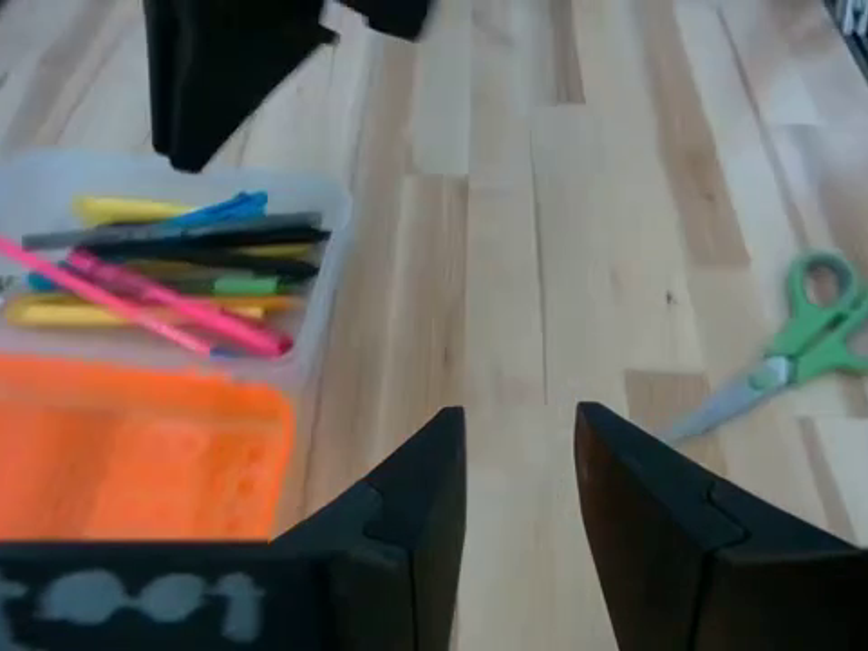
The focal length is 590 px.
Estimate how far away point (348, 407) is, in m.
0.306
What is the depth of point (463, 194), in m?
0.389
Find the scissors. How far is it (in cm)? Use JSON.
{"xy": [809, 351], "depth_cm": 32.2}
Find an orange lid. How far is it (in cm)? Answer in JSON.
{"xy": [55, 449], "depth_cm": 28.5}
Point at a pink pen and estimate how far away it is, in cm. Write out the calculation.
Pixel: (210, 317)
Edge pixels: (67, 257), (285, 350)
Span in the image = sqrt((285 - 67)**2 + (350 - 257)**2) = 237 px
Physical span ~ 12.7 cm
Depth = focal length * physical span / span in the image = 590 * 12.7 / 237 = 31.6 cm
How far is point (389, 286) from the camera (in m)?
0.348
